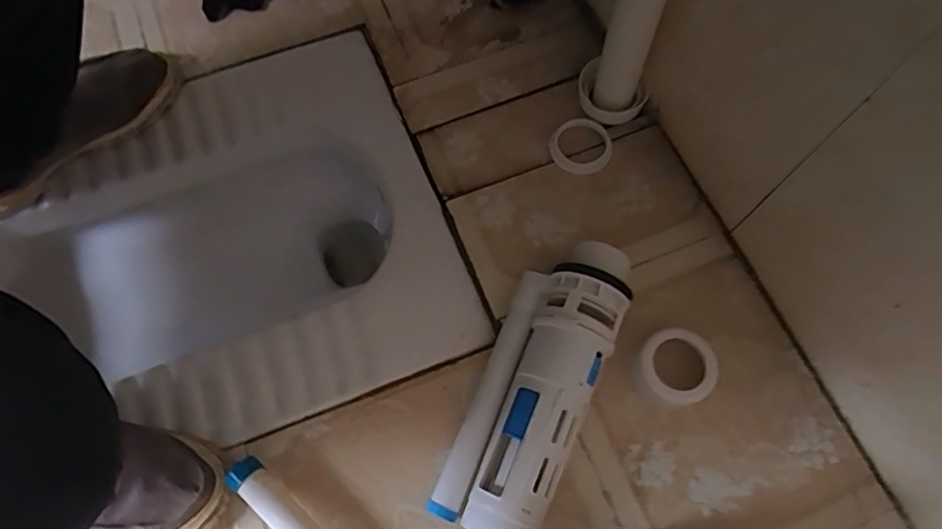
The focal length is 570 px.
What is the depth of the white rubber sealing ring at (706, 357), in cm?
54.8
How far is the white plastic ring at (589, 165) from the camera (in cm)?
65.3
